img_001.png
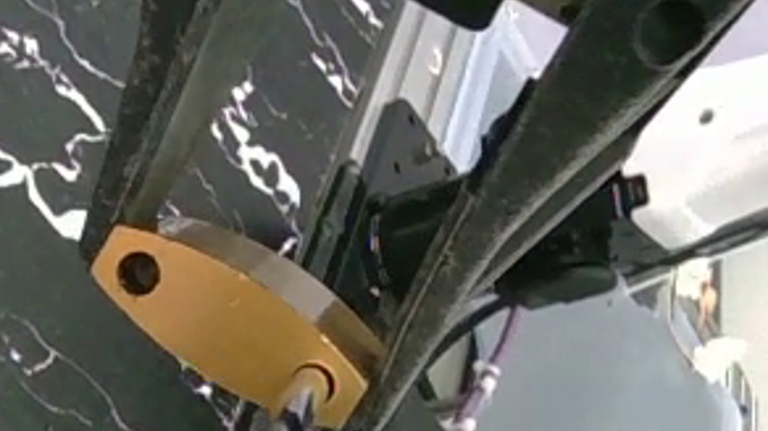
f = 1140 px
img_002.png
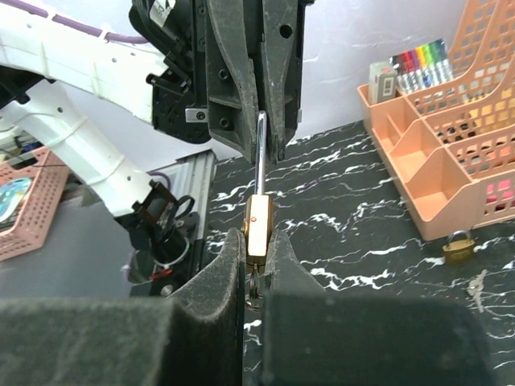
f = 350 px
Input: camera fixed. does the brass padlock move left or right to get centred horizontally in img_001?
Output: right
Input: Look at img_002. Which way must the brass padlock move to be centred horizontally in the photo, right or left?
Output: left
